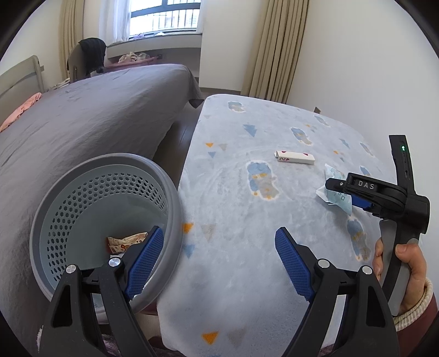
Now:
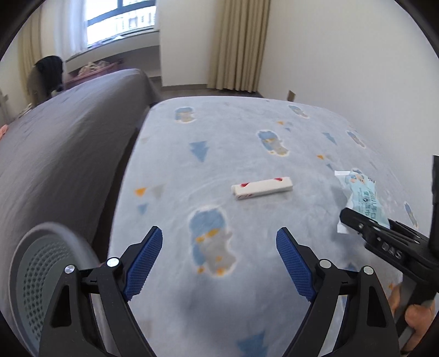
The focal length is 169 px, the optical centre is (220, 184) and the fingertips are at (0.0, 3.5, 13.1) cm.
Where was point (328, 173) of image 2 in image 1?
[340, 163]
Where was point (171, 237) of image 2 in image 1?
[234, 173]
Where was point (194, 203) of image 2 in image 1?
[249, 157]
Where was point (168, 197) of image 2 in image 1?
[231, 151]
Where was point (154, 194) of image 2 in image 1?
[220, 147]
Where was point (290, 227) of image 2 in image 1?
[313, 183]
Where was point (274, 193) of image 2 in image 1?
[302, 163]
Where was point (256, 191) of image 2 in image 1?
[291, 157]
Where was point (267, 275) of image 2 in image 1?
[299, 205]
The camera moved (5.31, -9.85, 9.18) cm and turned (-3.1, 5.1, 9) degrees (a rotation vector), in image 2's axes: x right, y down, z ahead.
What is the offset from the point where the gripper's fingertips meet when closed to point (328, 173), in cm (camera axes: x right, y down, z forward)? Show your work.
Same point in image 1: (340, 163)
Lens distortion: too large to triangulate
Estimated depth ≈ 27.9 cm
Right of the camera ≈ 21.0 cm
Down from the camera ≈ -2.1 cm
Offset = (right, down, depth) − fingertips = (21.0, -2.1, 27.9) − (0.0, 3.5, 13.1) = (21.0, -5.6, 14.8) cm
Would the fingertips close on that exact spot? no
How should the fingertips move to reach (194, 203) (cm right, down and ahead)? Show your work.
Same point in image 1: (249, 157)
Lens distortion: small
With the camera's turn undone = (249, 157) rotated by (3.1, -5.1, -9) degrees = (229, 145)
Disparity in y = 145 − 203 = -58 px
Pixels from centre = 145 − 184 = -39 px
Depth = (focal length × move down − pixels from centre × move ahead) / disparity = (169 × (-9.85) − (-39) × 9.18) / (-58) = (-1664.65 − (-358.02)) / (-58) = -1306.63 / (-58) = 22.5 cm
Right of the camera = (x − centre x) × depth / focal length = (194 − 220) × 22.5 / 169 = -3.5 cm
Down from the camera = (y − centre y) × depth / focal length = (203 − 184) × 22.5 / 169 = 2.5 cm
Offset = (right, down, depth) − fingertips = (-3.5, 2.5, 22.5) − (0.0, 3.5, 13.1) = (-3.5, -1.0, 9.4) cm
Would the fingertips close on that exact spot? no
